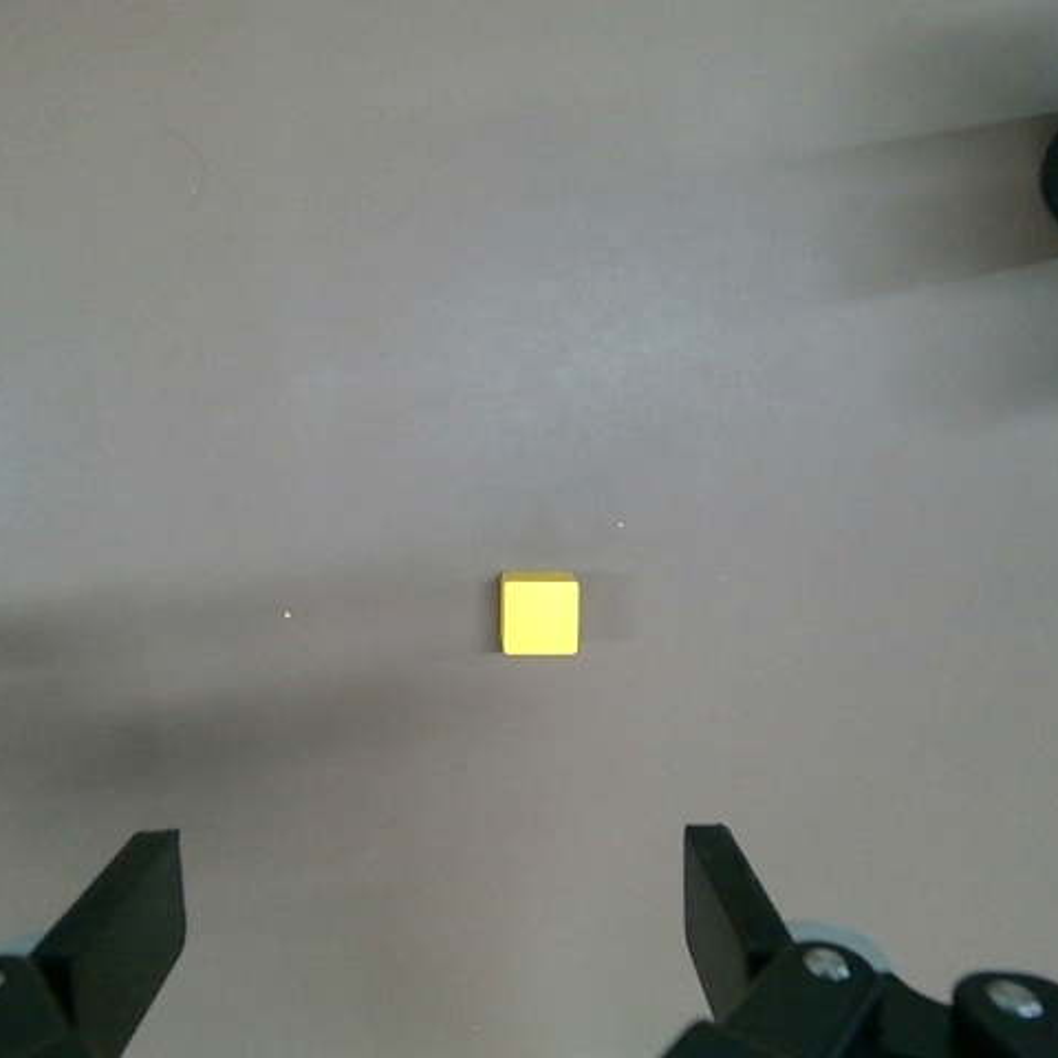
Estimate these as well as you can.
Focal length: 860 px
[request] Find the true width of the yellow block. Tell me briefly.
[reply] About 5.2 centimeters across.
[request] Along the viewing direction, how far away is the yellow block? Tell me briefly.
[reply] About 57.1 centimeters.
